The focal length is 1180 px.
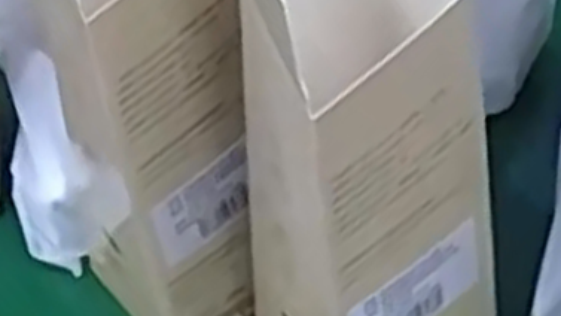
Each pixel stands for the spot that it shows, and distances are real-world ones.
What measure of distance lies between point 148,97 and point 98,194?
12.0 cm

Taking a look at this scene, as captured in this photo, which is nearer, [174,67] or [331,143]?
[331,143]

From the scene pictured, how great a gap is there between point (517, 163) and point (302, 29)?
190 millimetres

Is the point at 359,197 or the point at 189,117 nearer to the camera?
the point at 359,197

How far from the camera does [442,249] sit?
0.35 metres

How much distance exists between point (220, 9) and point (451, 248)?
0.10 meters

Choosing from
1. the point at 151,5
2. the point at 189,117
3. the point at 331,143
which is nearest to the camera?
the point at 331,143

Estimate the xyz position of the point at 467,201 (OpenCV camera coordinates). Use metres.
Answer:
(0.054, 0.013, 0.343)

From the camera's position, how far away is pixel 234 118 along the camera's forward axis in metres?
0.36

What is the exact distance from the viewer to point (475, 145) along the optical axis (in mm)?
332

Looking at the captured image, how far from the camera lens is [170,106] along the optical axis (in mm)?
343

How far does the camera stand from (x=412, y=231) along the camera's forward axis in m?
0.33

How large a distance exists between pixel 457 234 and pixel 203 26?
3.76 inches

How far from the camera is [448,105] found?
31.4 cm

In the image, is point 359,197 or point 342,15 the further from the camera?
point 342,15

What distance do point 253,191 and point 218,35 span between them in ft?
0.19

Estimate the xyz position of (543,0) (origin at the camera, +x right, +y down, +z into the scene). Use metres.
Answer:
(0.112, -0.067, 0.502)

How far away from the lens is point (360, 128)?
0.950ft

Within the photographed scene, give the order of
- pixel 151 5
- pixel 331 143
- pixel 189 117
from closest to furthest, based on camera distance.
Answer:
pixel 331 143, pixel 151 5, pixel 189 117

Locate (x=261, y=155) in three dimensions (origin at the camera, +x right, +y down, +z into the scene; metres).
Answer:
(-0.006, -0.001, 0.370)

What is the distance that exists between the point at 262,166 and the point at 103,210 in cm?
10.2

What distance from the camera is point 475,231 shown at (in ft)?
1.15

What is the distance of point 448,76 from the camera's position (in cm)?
30.7
